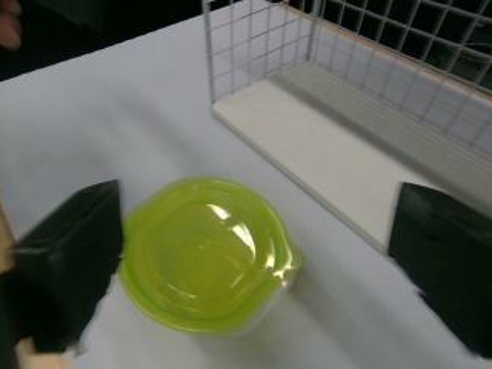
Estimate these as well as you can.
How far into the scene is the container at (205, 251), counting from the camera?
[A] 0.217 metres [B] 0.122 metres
A

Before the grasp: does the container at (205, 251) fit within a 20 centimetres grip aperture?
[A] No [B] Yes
B

